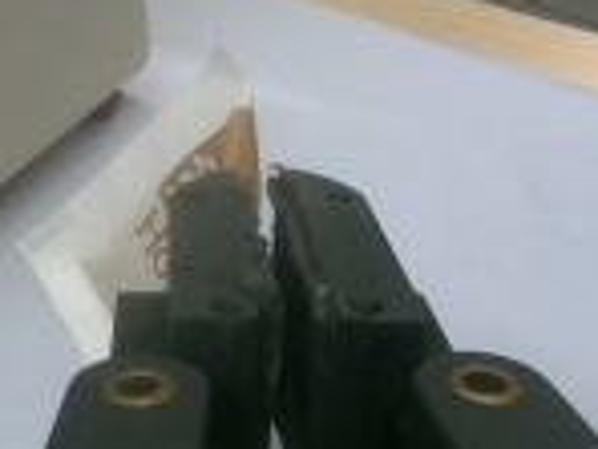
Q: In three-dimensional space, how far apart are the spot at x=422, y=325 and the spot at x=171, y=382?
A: 23 millimeters
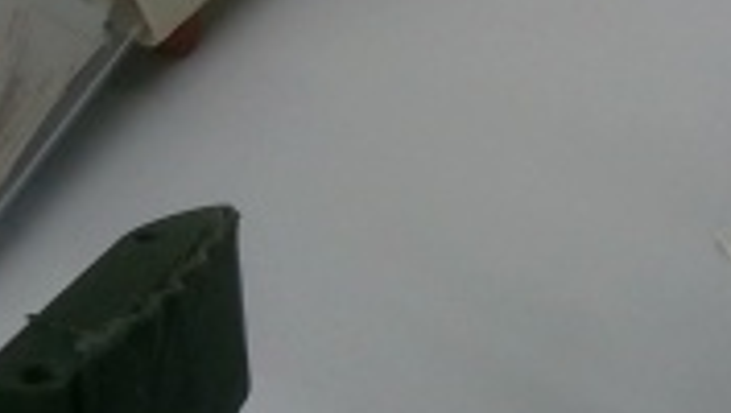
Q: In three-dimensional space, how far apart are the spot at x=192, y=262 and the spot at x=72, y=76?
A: 167 millimeters
